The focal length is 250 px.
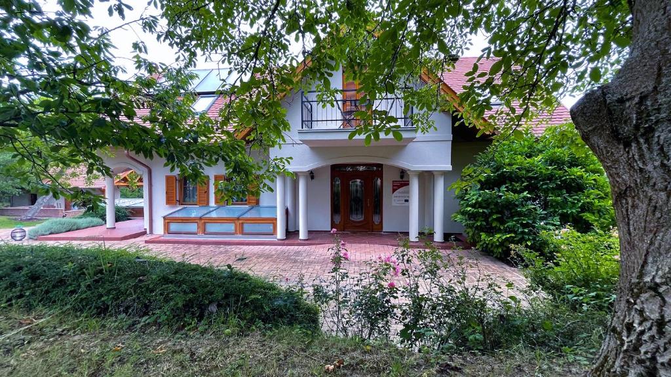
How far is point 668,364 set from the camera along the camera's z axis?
3.19 ft

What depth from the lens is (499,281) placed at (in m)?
4.62

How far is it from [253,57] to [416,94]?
5.87ft

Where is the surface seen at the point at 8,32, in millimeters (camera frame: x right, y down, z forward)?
(-2314, -1107, 1788)

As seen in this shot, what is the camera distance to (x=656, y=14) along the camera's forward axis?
3.91 ft

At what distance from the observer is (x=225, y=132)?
9.52 feet

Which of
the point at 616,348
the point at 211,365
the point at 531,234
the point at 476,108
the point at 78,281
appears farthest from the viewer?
the point at 531,234

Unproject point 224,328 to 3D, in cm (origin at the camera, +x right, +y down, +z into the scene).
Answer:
(-103, 130, 235)

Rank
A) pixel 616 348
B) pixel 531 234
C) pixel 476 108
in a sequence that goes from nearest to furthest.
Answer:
pixel 616 348
pixel 476 108
pixel 531 234

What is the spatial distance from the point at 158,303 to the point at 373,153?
6467 millimetres

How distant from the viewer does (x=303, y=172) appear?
8.11m

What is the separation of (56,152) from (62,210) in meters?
22.9

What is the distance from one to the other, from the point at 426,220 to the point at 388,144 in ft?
11.4

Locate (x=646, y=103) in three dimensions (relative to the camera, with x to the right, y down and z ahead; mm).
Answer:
(1310, -357, 1063)

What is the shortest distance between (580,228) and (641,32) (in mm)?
5906

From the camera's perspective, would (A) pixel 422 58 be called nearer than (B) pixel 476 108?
No

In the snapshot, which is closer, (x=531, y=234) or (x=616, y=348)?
(x=616, y=348)

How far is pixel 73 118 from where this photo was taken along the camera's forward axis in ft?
5.77

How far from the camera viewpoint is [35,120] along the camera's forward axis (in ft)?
4.71

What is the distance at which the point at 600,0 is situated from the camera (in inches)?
88.8

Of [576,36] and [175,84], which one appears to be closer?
[576,36]

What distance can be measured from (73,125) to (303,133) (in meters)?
5.70

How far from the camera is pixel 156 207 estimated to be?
9531 millimetres
